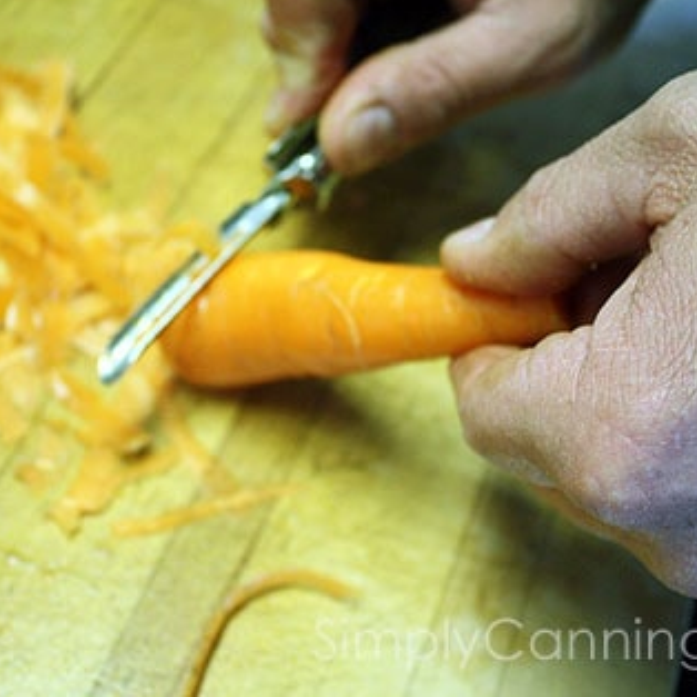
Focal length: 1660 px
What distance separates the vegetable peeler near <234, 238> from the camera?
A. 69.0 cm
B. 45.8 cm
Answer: B.
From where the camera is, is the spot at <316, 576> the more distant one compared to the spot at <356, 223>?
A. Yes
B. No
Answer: B.
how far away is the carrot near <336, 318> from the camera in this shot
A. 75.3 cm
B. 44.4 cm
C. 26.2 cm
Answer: B.
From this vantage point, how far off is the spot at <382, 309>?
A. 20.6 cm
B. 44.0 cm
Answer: B.
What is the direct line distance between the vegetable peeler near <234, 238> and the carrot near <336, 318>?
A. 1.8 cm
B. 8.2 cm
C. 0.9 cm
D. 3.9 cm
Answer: D.
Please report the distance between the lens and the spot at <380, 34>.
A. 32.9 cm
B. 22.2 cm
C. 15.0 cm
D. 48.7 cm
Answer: D.
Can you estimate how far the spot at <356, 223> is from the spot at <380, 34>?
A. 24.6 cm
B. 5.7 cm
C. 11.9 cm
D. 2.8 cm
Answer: B.
